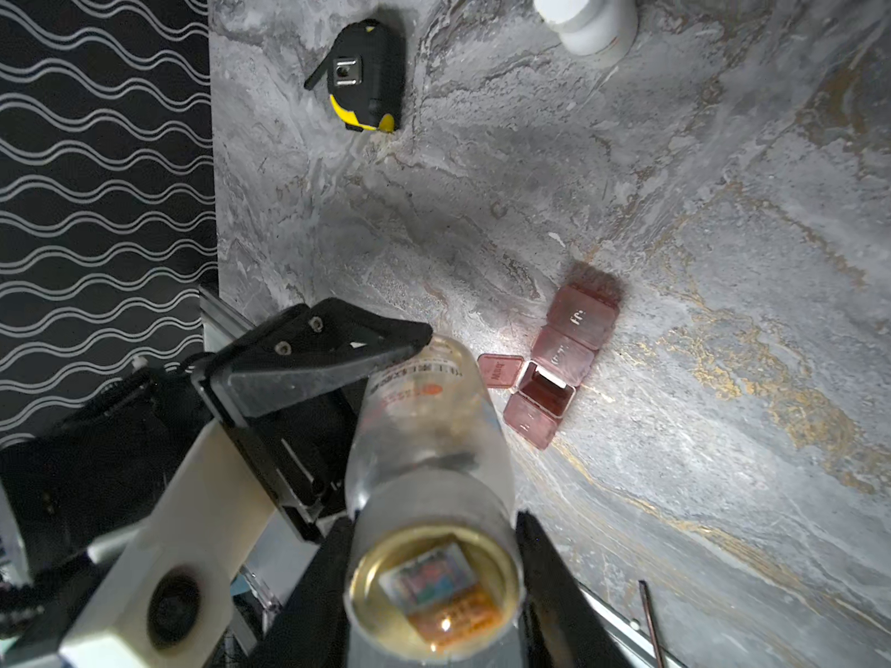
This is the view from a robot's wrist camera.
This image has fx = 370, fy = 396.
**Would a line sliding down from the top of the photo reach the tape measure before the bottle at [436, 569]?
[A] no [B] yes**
B

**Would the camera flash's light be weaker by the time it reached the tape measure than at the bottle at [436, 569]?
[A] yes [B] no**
A

